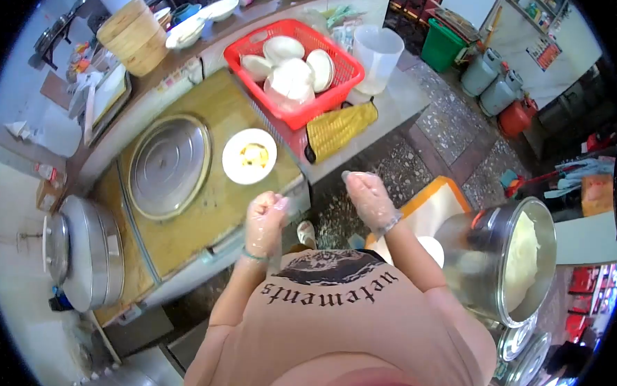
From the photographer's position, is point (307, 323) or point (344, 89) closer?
point (307, 323)

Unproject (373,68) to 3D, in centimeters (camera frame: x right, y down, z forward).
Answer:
(22.1, -42.0, 60.9)

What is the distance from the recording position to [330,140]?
2.521ft

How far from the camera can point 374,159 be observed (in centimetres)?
151.9

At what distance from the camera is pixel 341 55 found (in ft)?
2.283

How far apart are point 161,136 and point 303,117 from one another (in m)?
0.573

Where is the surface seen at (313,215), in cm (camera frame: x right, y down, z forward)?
(3.7, 15.8, 147.5)

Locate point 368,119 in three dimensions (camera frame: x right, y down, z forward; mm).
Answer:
(234, -285, 777)

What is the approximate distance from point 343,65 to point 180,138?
26.90 inches

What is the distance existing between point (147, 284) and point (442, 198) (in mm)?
1295

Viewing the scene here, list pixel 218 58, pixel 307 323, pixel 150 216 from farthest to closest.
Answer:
pixel 218 58, pixel 150 216, pixel 307 323

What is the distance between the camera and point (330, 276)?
29.7 centimetres

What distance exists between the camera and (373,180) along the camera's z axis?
0.348 meters

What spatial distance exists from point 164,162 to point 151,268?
1.320ft

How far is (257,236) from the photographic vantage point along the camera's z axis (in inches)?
12.60

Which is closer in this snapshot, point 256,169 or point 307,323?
point 307,323

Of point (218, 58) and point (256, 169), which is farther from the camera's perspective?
point (218, 58)

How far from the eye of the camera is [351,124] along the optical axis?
2.539 ft

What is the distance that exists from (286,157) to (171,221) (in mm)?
468

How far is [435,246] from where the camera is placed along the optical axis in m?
0.616

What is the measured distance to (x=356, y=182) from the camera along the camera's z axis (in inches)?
13.55

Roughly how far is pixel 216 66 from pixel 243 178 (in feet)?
1.978

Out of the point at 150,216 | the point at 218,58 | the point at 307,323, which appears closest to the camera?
the point at 307,323
